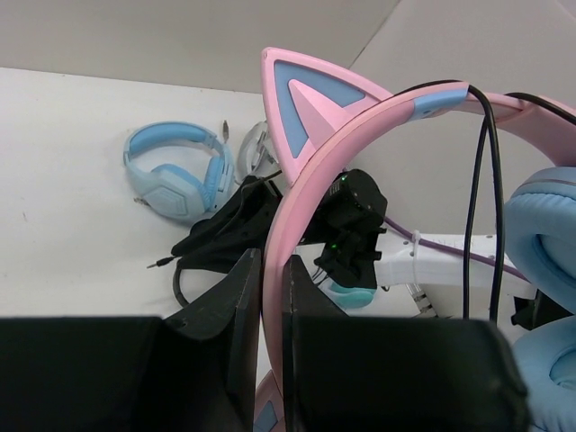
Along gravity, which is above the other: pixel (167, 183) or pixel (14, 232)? Pixel (167, 183)
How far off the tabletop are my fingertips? Approximately 44.2 cm
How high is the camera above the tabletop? Approximately 56.1 cm
